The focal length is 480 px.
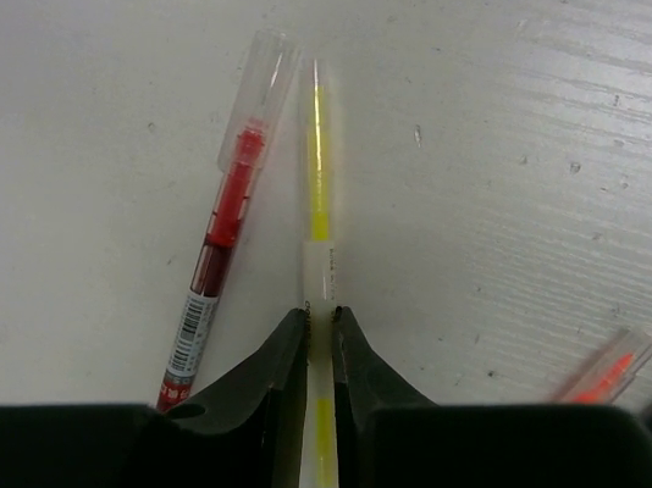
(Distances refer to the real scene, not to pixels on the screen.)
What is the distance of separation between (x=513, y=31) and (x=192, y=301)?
124 mm

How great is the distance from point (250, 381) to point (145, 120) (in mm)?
112

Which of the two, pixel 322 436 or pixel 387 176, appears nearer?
pixel 322 436

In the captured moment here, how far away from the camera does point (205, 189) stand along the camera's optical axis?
161mm

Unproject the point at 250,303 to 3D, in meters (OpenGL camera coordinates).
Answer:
(-0.025, -0.019, -0.159)

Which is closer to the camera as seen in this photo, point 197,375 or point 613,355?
point 613,355

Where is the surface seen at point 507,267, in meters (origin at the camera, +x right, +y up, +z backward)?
(0.051, -0.007, -0.135)

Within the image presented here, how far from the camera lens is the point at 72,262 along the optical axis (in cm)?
17.9

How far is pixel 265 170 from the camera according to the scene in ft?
0.503

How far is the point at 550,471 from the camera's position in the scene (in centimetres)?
3.0

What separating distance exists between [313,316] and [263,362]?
0.053 metres

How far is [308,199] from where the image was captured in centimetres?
15.0

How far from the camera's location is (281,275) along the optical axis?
0.508 feet

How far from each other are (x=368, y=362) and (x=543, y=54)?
9.5 cm

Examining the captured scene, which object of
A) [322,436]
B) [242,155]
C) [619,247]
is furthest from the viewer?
[242,155]

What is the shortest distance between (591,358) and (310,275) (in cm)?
8.4

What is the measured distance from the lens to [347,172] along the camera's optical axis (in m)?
0.146

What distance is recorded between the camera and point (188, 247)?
0.165 metres

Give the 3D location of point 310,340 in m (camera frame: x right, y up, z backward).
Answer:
(-0.005, -0.029, -0.146)

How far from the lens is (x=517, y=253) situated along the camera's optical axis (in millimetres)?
134

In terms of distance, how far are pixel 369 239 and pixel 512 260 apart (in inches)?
1.63

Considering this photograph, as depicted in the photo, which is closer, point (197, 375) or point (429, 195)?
point (429, 195)

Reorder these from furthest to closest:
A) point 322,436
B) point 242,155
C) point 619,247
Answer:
point 242,155, point 619,247, point 322,436
